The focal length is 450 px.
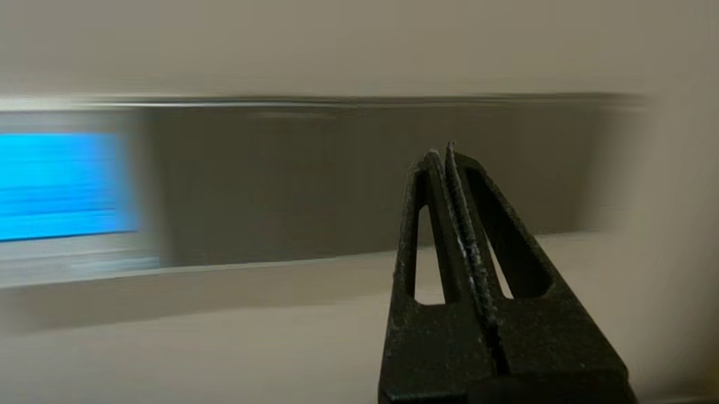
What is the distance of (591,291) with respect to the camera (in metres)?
0.31

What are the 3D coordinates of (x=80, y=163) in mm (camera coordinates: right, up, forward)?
(-121, 17, 199)

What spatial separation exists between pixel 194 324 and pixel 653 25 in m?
0.31

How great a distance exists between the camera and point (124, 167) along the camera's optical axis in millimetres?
202

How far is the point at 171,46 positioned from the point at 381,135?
0.10m

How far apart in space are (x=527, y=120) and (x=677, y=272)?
0.20 metres

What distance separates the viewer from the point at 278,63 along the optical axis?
0.20 metres

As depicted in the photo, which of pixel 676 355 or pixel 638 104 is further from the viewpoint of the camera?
pixel 676 355

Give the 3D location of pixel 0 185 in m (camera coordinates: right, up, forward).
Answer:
(-0.154, 0.007, 0.197)

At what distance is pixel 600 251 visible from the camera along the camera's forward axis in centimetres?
29.2

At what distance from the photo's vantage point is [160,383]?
11.54 inches

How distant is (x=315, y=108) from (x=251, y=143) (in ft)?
0.11

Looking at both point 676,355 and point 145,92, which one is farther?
point 676,355

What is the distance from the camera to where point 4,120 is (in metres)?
0.19

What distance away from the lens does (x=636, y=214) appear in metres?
0.28

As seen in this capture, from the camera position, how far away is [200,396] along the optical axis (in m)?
0.30

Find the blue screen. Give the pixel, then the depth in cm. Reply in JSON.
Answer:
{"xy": [36, 185], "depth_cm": 19.9}

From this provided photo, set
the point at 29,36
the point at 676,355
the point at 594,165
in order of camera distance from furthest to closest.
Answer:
1. the point at 676,355
2. the point at 594,165
3. the point at 29,36
